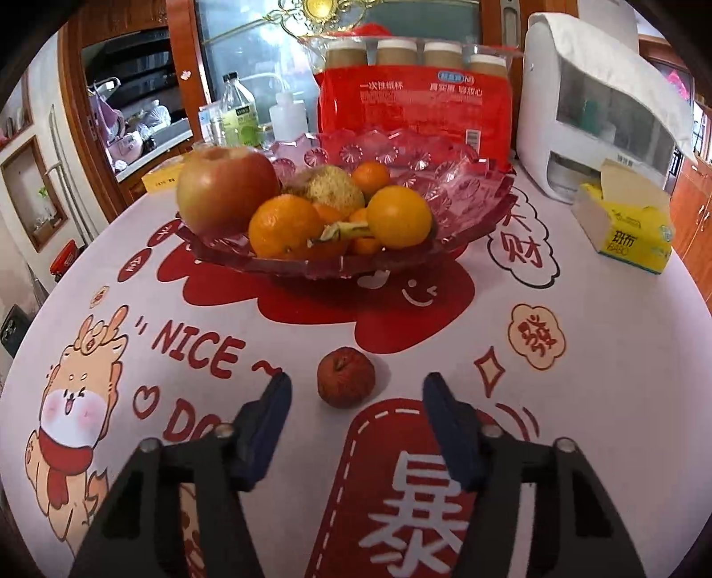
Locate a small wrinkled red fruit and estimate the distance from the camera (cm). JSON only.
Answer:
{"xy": [346, 377], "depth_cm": 12.9}

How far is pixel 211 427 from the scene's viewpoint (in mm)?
136

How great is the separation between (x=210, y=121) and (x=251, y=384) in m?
0.573

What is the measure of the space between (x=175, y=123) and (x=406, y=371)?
1.815 meters

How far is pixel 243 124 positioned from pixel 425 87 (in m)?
0.343

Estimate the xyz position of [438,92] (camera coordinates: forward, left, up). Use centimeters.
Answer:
(25.8, -10.5, 27.5)

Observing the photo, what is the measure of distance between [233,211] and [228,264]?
1.24 inches

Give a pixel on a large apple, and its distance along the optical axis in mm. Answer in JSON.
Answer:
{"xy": [225, 189], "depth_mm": 125}

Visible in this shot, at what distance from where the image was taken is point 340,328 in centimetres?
17.8

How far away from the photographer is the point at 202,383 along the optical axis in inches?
6.13

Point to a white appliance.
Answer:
(596, 111)

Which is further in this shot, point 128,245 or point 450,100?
point 128,245

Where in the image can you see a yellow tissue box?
[628,231]

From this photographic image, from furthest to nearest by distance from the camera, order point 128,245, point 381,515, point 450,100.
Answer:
point 128,245 > point 450,100 > point 381,515

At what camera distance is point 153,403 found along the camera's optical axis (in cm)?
14.5

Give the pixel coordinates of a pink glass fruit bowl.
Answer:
(467, 209)

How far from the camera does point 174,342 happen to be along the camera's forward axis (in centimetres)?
17.9

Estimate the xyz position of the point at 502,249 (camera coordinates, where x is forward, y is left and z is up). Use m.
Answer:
(0.221, -0.134, 0.052)

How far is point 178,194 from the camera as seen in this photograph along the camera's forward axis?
0.128 metres

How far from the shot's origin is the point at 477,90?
247mm

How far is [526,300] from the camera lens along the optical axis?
18.1cm

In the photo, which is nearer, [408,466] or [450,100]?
[408,466]
